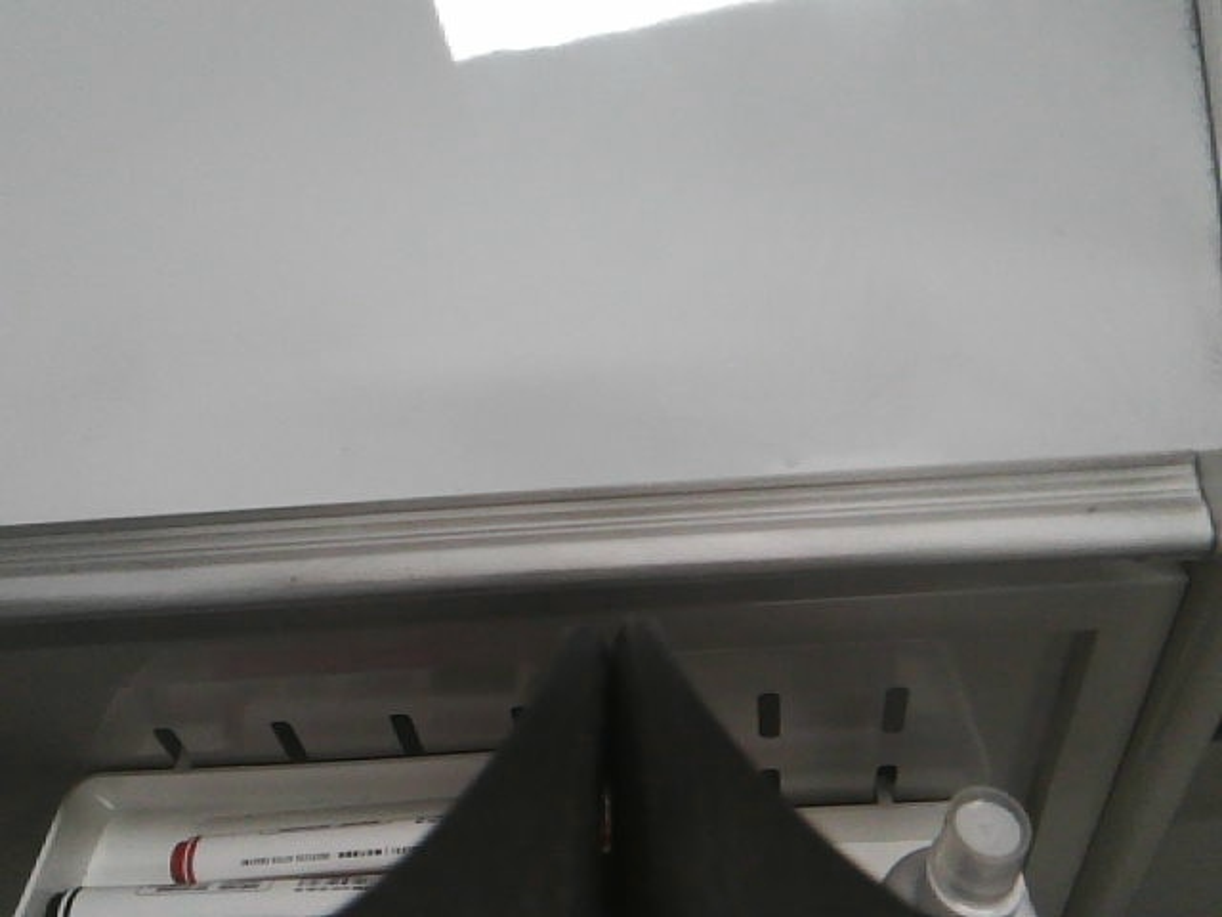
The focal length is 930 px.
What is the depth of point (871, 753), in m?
0.32
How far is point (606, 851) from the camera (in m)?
0.09
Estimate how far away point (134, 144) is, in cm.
20.5
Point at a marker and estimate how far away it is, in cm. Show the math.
Position in the image: (371, 845)
Opposite edges: (303, 827), (307, 873)
Apparent size = sqrt((307 - 303)^2 + (873 - 827)^2) = 46 px
Real size: about 1.4 cm
Depth = focal length * real size / apparent size = 930 * 1.4 / 46 = 28.3 cm
